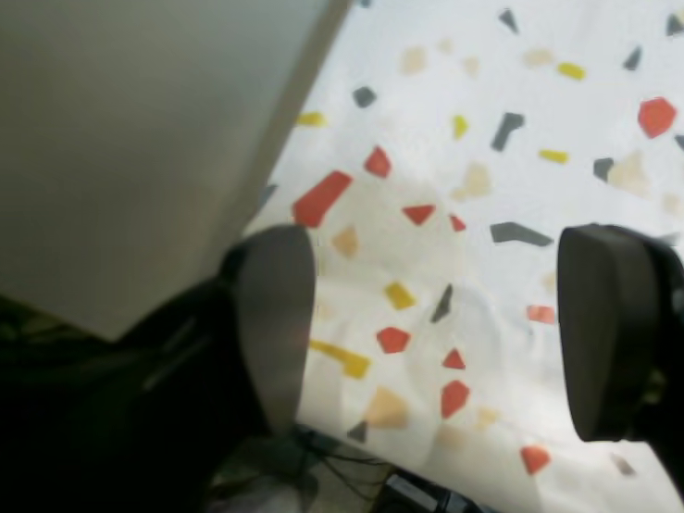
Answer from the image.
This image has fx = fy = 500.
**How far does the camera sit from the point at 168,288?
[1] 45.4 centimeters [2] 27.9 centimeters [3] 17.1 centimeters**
3

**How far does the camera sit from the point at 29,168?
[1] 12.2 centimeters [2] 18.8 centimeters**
2

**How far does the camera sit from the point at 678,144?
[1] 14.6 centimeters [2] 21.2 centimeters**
1

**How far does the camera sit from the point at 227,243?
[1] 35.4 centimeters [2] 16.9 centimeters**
2

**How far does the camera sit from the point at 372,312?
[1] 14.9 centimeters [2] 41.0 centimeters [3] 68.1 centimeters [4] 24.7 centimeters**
1

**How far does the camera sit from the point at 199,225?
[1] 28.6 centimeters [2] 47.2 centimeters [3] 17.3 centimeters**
3

